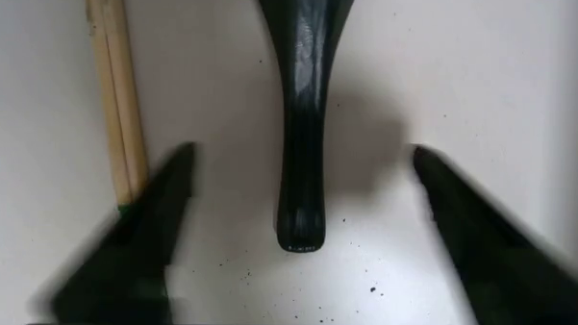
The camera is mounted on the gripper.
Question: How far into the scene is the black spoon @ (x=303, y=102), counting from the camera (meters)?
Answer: 0.115 m

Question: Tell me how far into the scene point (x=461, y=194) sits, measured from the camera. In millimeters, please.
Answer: 98 mm

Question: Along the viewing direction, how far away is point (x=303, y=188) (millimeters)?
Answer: 123 mm

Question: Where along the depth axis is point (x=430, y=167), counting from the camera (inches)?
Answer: 4.4 in

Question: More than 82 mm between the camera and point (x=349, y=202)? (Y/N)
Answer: Y

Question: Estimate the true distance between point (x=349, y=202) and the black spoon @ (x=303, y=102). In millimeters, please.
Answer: 51 mm

